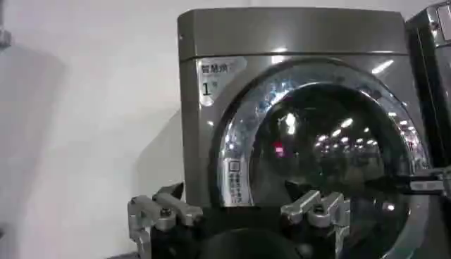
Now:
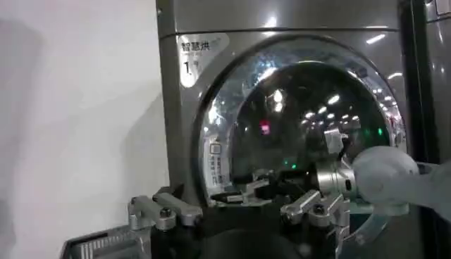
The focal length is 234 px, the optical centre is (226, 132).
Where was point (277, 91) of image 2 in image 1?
[291, 113]
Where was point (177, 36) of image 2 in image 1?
[197, 60]
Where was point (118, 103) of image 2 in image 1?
[132, 127]
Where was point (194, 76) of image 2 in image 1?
[213, 96]
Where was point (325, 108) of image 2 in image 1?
[339, 131]
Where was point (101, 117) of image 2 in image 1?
[114, 140]
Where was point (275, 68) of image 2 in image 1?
[291, 89]
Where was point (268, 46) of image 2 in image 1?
[282, 68]
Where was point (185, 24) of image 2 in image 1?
[205, 48]
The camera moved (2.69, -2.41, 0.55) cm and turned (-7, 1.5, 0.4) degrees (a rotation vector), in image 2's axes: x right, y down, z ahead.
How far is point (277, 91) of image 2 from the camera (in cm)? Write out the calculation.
Same point in image 1: (291, 113)
Lens distortion: small
Corrected for the turn = (291, 113) rotated by (7, -1.5, -0.4) degrees = (285, 84)
Disparity in x = 285 − 277 = 8 px, too small to triangulate
Estimated depth ≈ 59.3 cm
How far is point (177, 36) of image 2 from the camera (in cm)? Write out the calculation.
Same point in image 1: (197, 60)
Lens distortion: small
Corrected for the turn = (197, 60) rotated by (7, -1.5, -0.4) degrees = (189, 27)
Disparity in x = 189 − 177 = 12 px
Pixels from centre = 189 − 226 = -37 px
Depth = (focal length × move right − pixels from centre × move ahead) ÷ disparity = (234 × 2.69 − (-37) × 0.55) ÷ 12 = (629.46 − (-20.35)) ÷ 12 = 649.81 ÷ 12 = 54.2 cm
